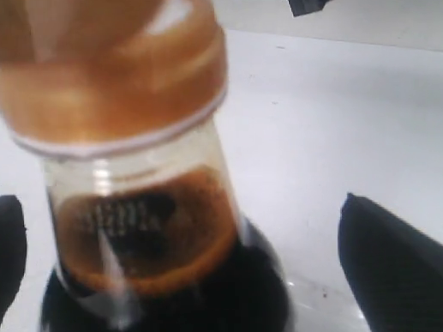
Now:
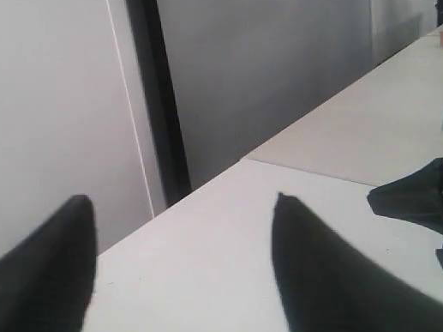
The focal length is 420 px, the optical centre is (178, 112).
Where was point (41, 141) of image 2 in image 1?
out of view
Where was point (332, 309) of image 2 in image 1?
on the gripper
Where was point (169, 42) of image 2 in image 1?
out of view
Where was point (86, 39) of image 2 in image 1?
out of view
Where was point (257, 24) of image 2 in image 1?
out of view
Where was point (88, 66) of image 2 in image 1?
out of view
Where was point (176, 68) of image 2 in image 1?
out of view
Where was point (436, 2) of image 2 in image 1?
out of view
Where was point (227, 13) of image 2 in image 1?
out of view
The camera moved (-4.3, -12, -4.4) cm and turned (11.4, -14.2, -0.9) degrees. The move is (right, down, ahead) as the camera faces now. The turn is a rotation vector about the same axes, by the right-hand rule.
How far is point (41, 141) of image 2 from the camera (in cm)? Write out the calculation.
Match in image 1: out of view, so can't triangulate
Estimated depth ≈ 100.6 cm
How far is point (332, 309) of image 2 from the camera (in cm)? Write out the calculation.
Match in image 1: it moves with the camera, so can't triangulate
Estimated depth ≈ 9.2 cm
